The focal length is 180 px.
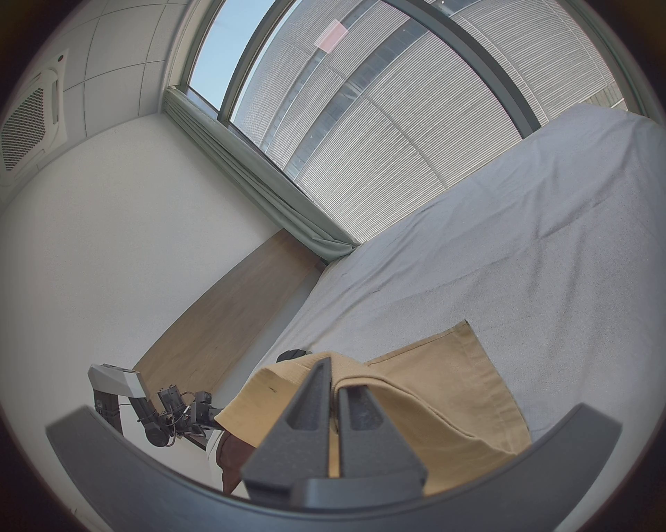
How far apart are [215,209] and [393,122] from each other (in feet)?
4.167

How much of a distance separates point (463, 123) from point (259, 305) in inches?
60.11

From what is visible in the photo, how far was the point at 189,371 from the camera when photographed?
2.161 ft

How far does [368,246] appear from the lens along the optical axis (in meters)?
1.083

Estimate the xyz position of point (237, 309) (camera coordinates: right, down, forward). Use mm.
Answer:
(-545, 246, 944)

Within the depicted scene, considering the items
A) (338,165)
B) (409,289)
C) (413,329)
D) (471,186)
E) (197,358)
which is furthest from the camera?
(338,165)

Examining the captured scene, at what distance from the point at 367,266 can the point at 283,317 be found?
63.2cm

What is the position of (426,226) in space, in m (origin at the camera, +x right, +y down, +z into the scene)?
(0.381, -0.161, 0.664)

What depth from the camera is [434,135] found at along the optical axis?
0.741 meters

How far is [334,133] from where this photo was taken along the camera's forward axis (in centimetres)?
95.3

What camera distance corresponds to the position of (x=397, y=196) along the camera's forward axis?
3.394 feet

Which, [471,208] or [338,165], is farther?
[338,165]

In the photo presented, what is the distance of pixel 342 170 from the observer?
108.7cm

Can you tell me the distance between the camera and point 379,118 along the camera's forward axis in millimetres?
821

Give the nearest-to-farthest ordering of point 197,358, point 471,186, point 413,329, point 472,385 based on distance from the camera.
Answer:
1. point 472,385
2. point 413,329
3. point 471,186
4. point 197,358

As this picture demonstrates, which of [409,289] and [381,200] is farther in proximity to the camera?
[381,200]

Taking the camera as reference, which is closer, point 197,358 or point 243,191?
point 197,358

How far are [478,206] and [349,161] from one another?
2.711ft

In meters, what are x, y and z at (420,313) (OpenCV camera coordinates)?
(0.193, 0.101, 0.360)

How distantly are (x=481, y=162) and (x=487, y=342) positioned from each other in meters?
1.007

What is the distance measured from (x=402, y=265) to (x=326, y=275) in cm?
70.8

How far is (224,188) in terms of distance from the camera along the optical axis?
47.64 inches

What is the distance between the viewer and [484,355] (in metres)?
0.188
